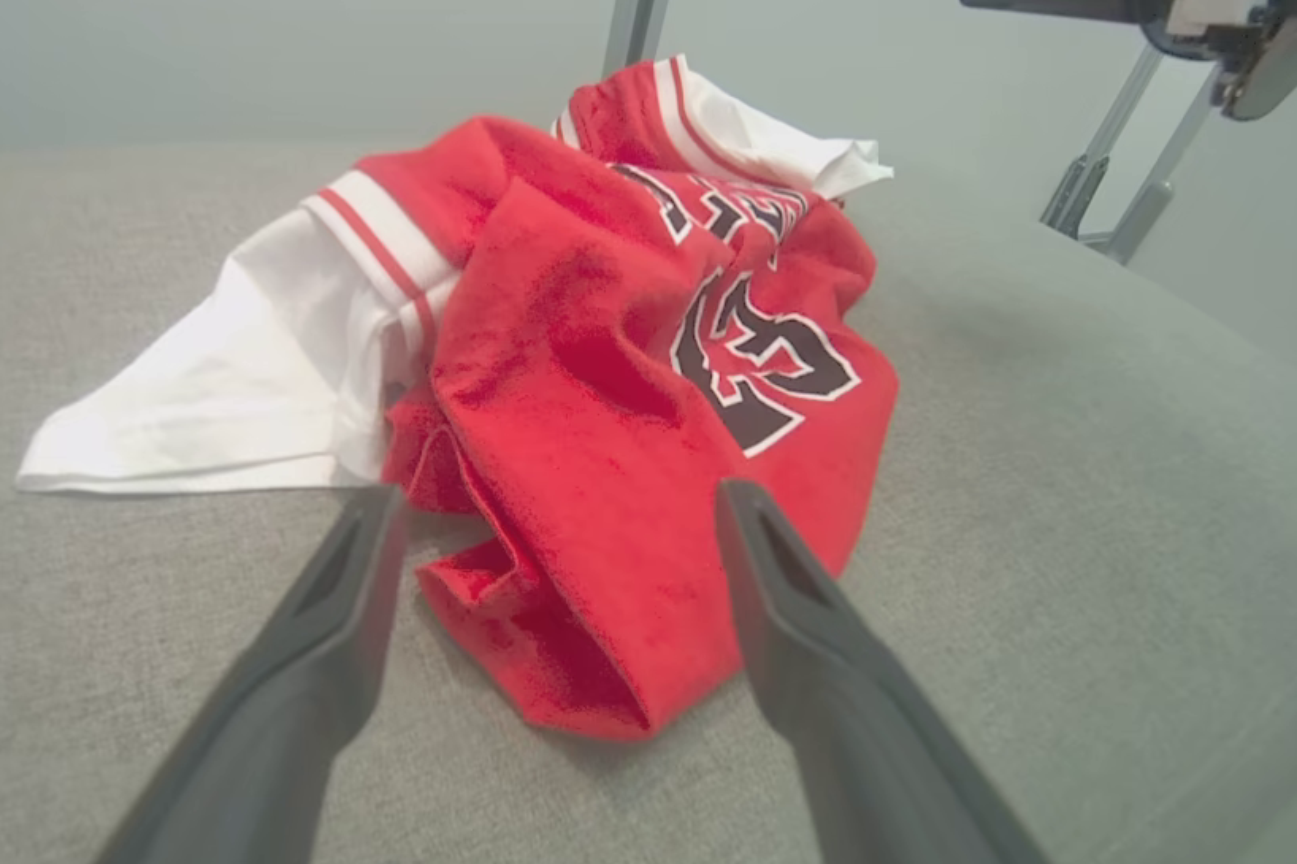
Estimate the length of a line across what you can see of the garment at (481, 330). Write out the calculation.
Physical span ≈ 20.2 cm
Opposite edges: (265, 231), (865, 508)
Apparent span = √((865 − 265)² + (508 − 231)²) = 661 px
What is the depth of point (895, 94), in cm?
102.6
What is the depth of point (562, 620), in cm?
18.0
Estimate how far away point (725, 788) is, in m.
0.184
